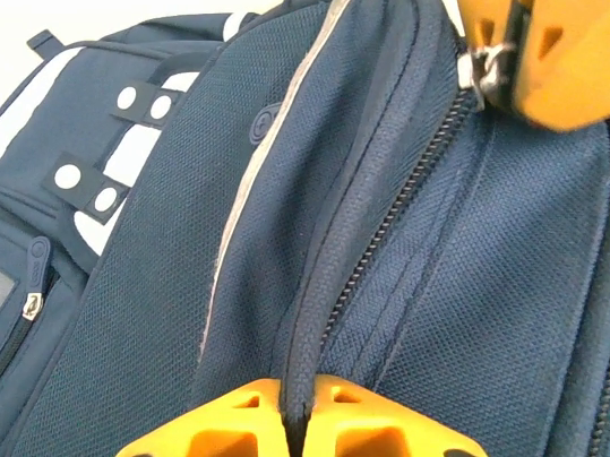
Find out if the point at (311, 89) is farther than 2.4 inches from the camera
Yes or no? Yes.
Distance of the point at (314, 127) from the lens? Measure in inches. Roughly 4.3 inches.
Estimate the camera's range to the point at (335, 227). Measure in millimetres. 81 millimetres.
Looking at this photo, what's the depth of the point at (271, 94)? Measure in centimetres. It's 12.7 centimetres away.
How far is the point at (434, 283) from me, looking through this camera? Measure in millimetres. It's roughly 96 millimetres from the lens.
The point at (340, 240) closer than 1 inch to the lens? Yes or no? No.
